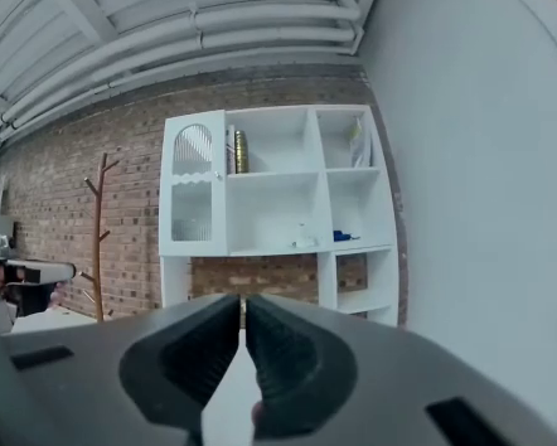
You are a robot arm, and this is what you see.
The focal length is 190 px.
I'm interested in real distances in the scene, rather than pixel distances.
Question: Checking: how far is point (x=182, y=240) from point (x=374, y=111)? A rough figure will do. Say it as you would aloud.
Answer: One hundred forty-five centimetres

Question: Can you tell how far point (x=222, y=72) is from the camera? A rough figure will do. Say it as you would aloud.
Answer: One hundred eleven centimetres

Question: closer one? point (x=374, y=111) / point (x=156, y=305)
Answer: Point (x=156, y=305)

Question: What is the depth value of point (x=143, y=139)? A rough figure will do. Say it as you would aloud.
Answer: One hundred two centimetres

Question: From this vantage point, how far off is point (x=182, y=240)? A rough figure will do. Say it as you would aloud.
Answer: Seventy-one centimetres

